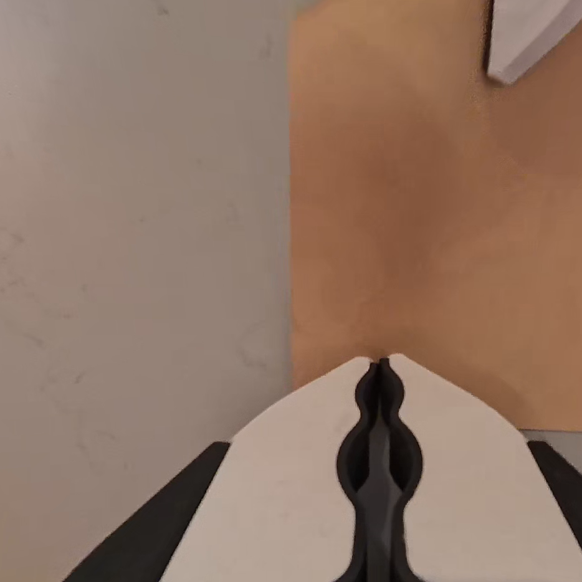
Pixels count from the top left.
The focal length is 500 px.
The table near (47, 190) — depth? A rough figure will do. 19 cm
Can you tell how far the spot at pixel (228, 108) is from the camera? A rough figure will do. 18 cm
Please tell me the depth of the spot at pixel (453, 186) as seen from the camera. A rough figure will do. 15 cm
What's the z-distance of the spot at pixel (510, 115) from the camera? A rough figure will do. 14 cm
